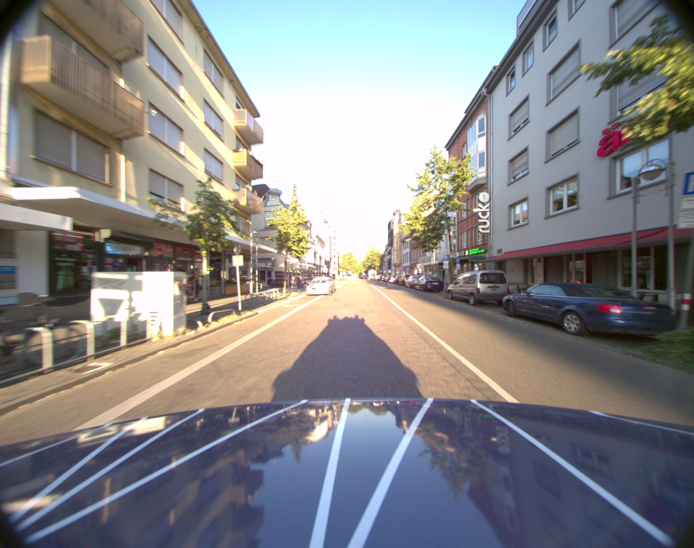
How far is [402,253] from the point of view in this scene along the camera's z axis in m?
58.3

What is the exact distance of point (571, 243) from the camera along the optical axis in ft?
38.5

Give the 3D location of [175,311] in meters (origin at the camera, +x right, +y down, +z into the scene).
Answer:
(-4.42, 0.88, 6.24)

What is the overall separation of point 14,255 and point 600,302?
15.8m

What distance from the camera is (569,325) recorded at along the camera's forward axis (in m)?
6.43

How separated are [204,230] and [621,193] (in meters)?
16.3

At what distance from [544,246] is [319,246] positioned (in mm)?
49119

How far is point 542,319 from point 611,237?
6140 mm

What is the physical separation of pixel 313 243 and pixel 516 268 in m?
34.9

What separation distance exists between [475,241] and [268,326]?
64.6 feet

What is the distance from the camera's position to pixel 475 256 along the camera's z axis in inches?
840

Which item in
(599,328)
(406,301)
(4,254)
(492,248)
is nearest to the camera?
(599,328)

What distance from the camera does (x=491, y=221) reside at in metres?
18.9

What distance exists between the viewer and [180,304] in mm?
6396

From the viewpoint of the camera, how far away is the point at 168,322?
598 centimetres

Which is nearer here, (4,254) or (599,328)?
(599,328)

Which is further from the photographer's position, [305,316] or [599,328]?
[305,316]

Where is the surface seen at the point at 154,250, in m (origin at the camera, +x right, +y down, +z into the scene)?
(-9.12, -1.22, 11.48)

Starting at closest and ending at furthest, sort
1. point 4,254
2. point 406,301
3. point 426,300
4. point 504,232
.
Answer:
1. point 4,254
2. point 406,301
3. point 426,300
4. point 504,232

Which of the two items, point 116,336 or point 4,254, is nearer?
point 116,336

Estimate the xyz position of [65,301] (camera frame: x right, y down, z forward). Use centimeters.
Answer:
(-930, 83, 801)

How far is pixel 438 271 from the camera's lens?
3192cm

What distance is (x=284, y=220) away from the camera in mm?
19493
